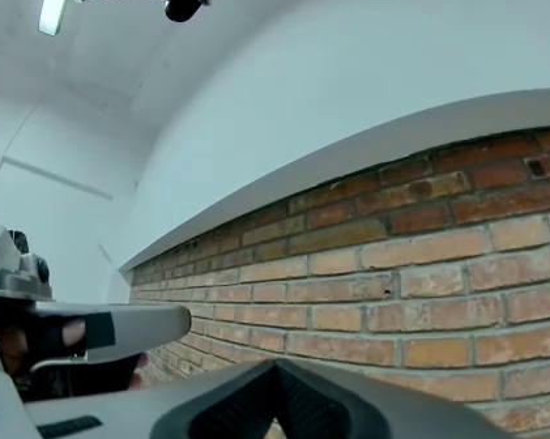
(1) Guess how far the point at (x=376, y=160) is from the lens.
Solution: 36.0 cm
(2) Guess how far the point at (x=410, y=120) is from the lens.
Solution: 27.1 cm
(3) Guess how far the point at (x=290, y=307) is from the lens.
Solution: 41.5 cm
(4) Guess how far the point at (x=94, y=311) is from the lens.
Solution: 7.0 cm
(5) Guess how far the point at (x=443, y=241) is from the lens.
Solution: 27.9 cm
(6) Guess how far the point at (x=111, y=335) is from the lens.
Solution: 7.1 cm
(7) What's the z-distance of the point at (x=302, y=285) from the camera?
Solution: 42.1 cm
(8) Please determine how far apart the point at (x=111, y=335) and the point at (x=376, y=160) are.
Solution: 43.7 cm
